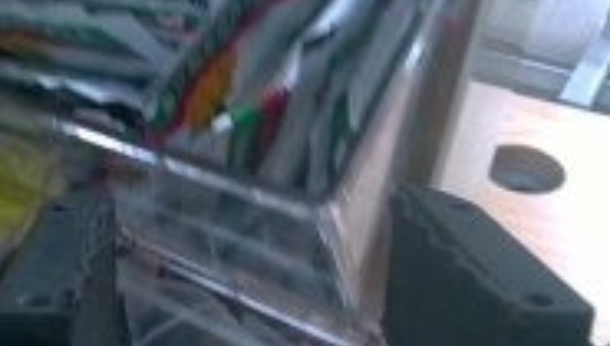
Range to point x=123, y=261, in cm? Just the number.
26.1
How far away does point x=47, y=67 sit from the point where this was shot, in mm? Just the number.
159
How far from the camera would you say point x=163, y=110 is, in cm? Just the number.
15.0
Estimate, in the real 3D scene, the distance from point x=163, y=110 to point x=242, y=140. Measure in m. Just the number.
0.022
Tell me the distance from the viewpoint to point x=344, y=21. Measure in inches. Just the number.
5.8
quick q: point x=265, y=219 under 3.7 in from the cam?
No
